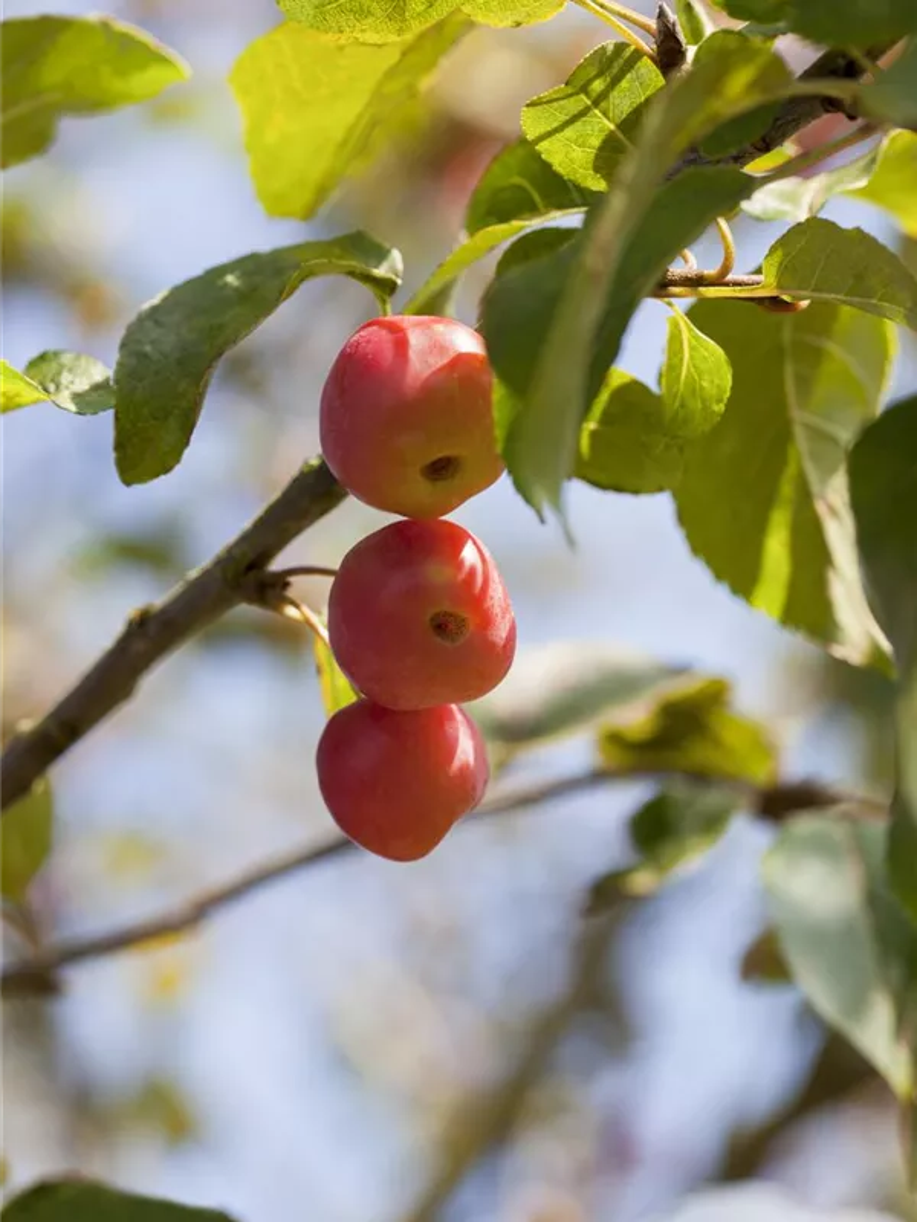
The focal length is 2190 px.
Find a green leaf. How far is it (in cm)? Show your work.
Pixel: (618, 261)
Edges: (508, 463), (746, 42)
Apparent size = sqrt((746 - 508)**2 + (463 - 42)**2) = 484 px
Real size ~ 5.7 cm
Depth = focal length * real size / apparent size = 2190 * 5.7 / 484 = 25.8 cm
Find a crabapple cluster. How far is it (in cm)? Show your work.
Pixel: (413, 582)
Edges: (408, 857), (417, 316)
Apparent size = sqrt((417 - 408)**2 + (857 - 316)**2) = 541 px
Real size ~ 7.5 cm
Depth = focal length * real size / apparent size = 2190 * 7.5 / 541 = 30.4 cm
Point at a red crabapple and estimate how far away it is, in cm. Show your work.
Pixel: (411, 416)
Edges: (404, 316), (419, 517)
Apparent size = sqrt((419 - 404)**2 + (517 - 316)**2) = 202 px
Real size ~ 2.7 cm
Depth = focal length * real size / apparent size = 2190 * 2.7 / 202 = 29.3 cm
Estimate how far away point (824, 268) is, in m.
0.31
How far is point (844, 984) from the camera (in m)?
0.42
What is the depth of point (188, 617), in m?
0.34
